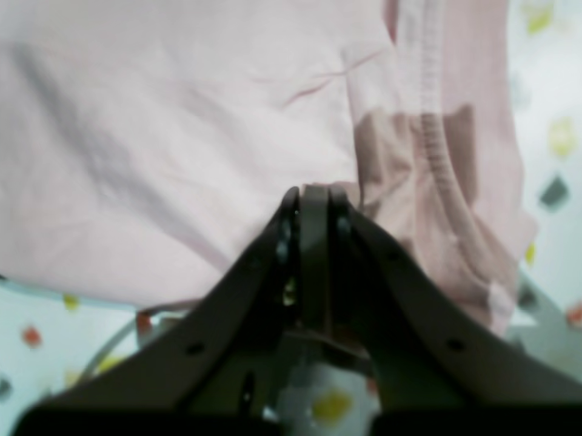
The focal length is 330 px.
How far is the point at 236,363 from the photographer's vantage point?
2.48 inches

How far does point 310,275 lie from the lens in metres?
0.094

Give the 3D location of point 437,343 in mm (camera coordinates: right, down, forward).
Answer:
(25, 22, 55)

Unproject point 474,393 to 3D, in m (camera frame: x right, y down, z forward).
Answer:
(0.026, 0.025, 0.044)

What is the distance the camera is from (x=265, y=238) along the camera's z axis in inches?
3.67

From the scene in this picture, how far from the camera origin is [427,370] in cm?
5.5

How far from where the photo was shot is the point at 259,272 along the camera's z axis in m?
0.080

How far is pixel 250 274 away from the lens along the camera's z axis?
80 millimetres

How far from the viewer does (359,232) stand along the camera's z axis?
91mm

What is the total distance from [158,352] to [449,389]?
0.048 metres

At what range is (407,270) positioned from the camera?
0.246 ft

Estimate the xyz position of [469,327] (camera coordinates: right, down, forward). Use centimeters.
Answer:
(3.3, 2.0, 5.8)

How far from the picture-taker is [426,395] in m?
0.056
